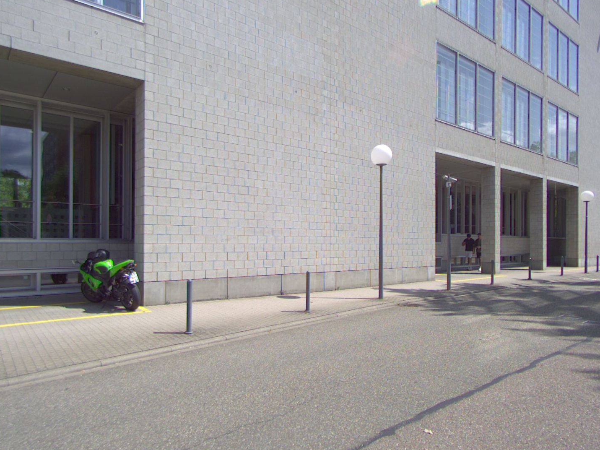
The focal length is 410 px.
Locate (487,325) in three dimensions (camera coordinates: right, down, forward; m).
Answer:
(3.23, 1.68, 7.32)

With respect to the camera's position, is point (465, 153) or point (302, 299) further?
point (465, 153)

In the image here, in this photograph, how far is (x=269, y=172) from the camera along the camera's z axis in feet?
36.2

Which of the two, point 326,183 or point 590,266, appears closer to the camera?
point 326,183

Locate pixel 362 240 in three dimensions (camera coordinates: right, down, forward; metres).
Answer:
(2.01, 0.49, 13.50)

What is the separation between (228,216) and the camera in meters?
10.1

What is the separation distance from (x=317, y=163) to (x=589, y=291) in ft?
27.5

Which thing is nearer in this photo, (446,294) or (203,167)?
(203,167)

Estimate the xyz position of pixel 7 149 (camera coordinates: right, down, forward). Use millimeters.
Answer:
(-12039, -3013, 16388)

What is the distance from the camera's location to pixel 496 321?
25.6ft

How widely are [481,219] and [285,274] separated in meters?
12.3

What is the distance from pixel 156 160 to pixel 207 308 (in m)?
3.31

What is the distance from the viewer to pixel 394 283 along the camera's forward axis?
44.6ft

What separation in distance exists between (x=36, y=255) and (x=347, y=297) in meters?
7.66

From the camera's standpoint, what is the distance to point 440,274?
16.6 m

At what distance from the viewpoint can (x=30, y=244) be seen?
952 cm

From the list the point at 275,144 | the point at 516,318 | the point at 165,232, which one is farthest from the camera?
the point at 275,144

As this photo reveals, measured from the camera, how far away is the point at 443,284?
13245 millimetres

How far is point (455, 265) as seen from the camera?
2162 centimetres

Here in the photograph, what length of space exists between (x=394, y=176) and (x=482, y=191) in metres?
7.26

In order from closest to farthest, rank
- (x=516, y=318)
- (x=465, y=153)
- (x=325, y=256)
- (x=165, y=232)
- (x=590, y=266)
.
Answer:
1. (x=516, y=318)
2. (x=165, y=232)
3. (x=325, y=256)
4. (x=465, y=153)
5. (x=590, y=266)

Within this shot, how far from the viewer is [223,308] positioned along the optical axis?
835 centimetres

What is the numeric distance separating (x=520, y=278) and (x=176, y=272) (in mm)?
12933
